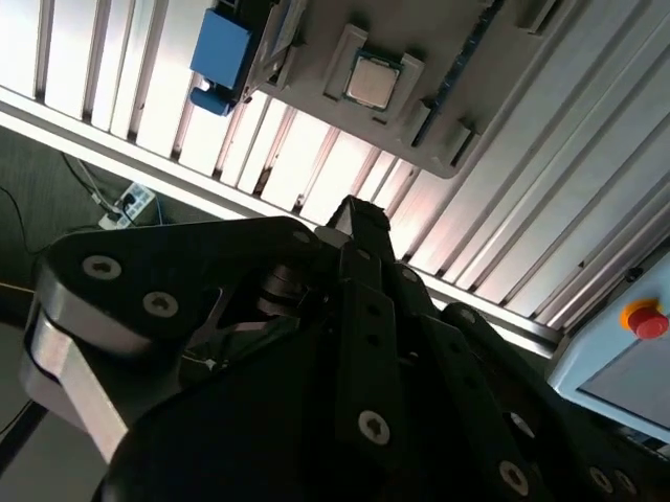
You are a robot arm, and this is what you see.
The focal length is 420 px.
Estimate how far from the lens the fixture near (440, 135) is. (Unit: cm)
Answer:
Roughly 34.5 centimetres from the viewpoint.
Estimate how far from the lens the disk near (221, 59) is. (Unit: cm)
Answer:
Roughly 18.1 centimetres from the viewpoint.
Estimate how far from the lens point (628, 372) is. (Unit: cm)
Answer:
Roughly 43.3 centimetres from the viewpoint.
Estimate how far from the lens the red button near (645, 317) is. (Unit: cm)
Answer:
Roughly 37.5 centimetres from the viewpoint.
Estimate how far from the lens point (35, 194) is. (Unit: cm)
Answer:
Roughly 135.1 centimetres from the viewpoint.
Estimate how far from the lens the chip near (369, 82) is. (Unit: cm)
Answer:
Roughly 31.4 centimetres from the viewpoint.
